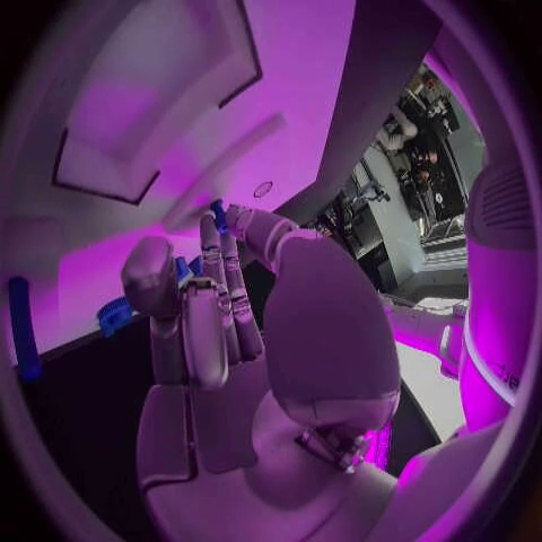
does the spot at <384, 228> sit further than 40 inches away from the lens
Yes.
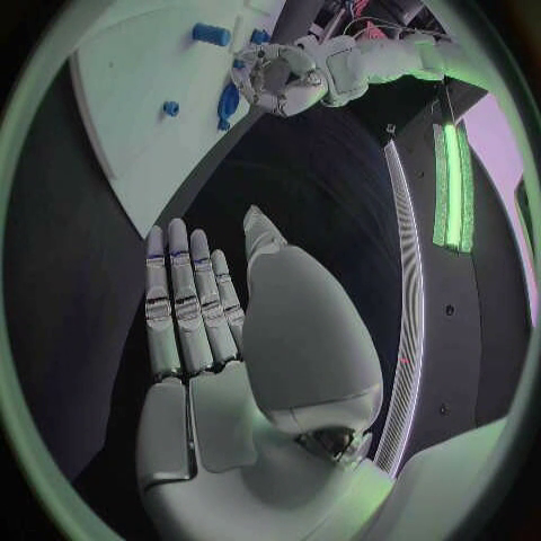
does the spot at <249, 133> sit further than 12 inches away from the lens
Yes.
